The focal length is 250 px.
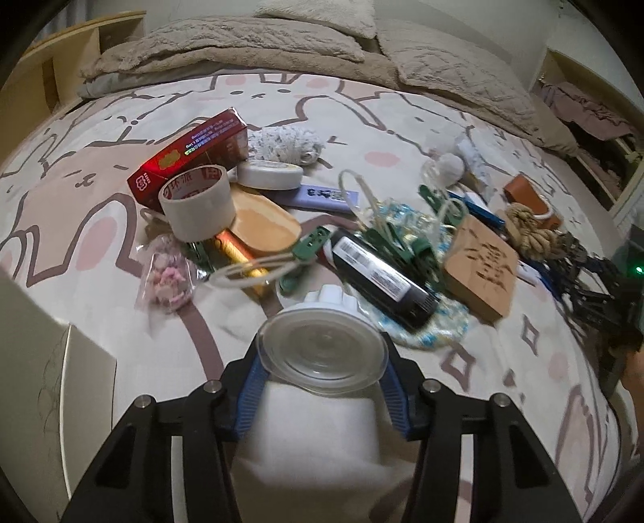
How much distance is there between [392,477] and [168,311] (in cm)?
15.6

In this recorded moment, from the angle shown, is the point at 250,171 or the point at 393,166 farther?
the point at 393,166

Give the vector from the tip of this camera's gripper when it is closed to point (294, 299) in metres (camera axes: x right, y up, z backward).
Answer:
(-0.015, 0.021, -0.015)

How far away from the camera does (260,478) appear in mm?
86

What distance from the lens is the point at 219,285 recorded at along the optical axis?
0.467 feet

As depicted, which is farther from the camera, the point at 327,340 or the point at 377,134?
the point at 377,134

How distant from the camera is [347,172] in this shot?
21.7cm

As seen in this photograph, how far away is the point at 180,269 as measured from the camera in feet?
0.436

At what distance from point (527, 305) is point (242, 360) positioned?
234 mm

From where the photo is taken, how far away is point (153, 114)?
273 mm

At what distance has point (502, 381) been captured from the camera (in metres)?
0.124

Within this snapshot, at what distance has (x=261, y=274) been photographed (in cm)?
13.3

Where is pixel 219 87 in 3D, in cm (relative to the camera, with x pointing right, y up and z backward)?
(-19.4, 36.5, -34.4)

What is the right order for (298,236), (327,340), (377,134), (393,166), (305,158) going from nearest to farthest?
(327,340), (298,236), (305,158), (393,166), (377,134)

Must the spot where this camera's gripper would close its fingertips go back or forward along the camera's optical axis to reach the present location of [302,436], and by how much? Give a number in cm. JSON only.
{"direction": "back", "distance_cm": 2.9}

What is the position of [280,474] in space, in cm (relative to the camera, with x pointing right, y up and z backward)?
(-1.9, -9.4, -8.9)

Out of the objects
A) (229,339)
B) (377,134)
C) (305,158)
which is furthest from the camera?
(377,134)

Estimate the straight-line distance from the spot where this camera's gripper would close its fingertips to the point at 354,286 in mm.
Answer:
41

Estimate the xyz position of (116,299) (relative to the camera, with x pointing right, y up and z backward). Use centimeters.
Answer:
(-13.5, -1.6, -12.4)

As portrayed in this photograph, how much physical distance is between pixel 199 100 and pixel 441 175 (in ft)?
1.293

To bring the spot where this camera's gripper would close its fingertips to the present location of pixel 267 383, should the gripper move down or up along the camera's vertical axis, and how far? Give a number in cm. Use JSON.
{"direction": "down", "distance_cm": 1.9}

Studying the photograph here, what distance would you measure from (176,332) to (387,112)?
430 millimetres

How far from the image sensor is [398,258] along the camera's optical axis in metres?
0.148

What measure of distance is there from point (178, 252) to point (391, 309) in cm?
13.2

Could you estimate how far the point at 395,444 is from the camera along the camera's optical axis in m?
0.102

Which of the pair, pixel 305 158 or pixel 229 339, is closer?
pixel 229 339

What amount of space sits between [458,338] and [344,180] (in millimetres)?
160
